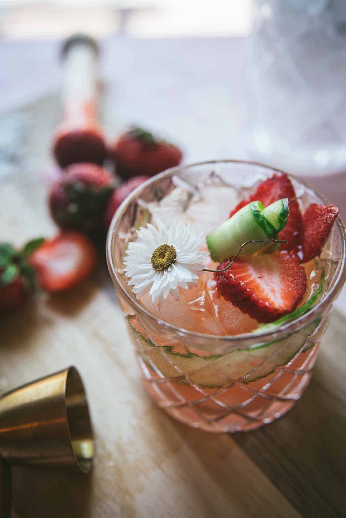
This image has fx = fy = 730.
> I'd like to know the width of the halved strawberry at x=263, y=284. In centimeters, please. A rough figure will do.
3
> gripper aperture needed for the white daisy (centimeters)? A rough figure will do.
3
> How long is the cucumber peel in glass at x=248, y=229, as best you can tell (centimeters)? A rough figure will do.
3
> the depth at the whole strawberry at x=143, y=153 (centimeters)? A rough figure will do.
40
